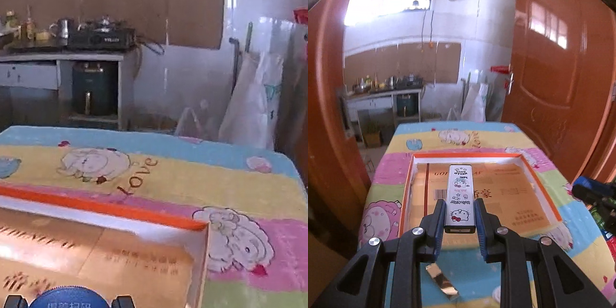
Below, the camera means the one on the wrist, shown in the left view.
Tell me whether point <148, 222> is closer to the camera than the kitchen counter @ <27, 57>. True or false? True
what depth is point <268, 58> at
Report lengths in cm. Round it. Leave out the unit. 142
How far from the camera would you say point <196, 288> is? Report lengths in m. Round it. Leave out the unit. 0.29
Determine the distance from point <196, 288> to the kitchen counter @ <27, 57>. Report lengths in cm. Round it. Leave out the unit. 169
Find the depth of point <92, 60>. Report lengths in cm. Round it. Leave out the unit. 182
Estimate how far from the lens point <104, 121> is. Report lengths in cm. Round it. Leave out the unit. 192
